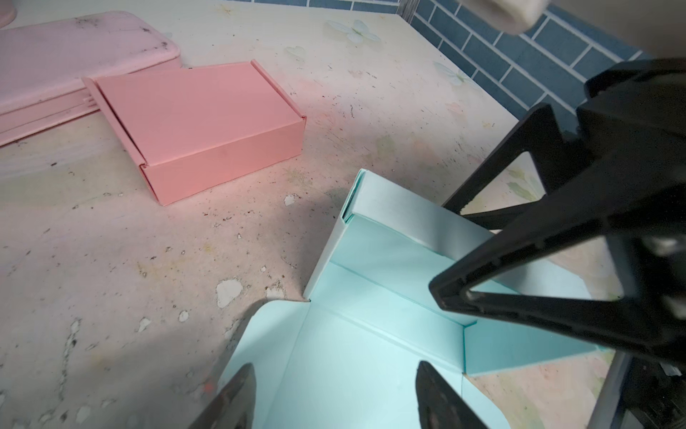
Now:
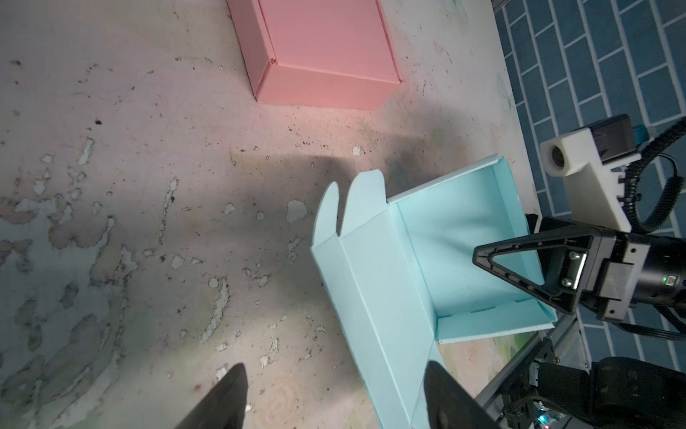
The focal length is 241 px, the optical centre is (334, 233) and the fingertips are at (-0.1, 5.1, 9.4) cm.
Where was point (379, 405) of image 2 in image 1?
out of view
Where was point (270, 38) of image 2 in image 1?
[137, 148]
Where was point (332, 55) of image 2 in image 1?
[214, 131]
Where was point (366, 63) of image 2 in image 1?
[257, 119]
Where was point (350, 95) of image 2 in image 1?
[258, 154]
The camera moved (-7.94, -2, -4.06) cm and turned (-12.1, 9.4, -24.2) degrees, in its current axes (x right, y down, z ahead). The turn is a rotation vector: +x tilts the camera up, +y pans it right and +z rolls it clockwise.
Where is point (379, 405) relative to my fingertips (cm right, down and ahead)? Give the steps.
Match in image 1: out of view, so can't triangulate
Estimated depth ≈ 14.3 cm
Right of the camera ≈ 2.7 cm
Down from the camera ≈ 9.5 cm
From the fingertips = (right, down, depth) - fingertips = (2.7, 9.5, 14.3) - (-0.1, 5.1, 9.4) = (2.8, 4.4, 4.9) cm
If I closed now, would that point be between the fingertips? no
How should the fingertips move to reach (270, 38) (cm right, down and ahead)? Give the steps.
Match in image 1: (137, 148)
Lens distortion: small
Without the rotation = (137, 148) rotated by (12.1, -9.4, 24.2) degrees = (106, -49)
Disparity in x = 106 - 270 = -164 px
Pixels from centre = 106 - 334 = -228 px
Depth = (focal length × move right - pixels from centre × move ahead) / disparity = (241 × (-7.94) - (-228) × (-4.06)) / (-164) = (-1913.54 - 925.68) / (-164) = -2839.22 / (-164) = 17.3 cm
Right of the camera ≈ -4.6 cm
Down from the camera ≈ -13.2 cm
From the fingertips = (right, down, depth) - fingertips = (-4.6, -13.2, 17.3) - (-0.1, 5.1, 9.4) = (-4.5, -18.3, 7.9) cm
If I closed now, would that point be between the fingertips? no
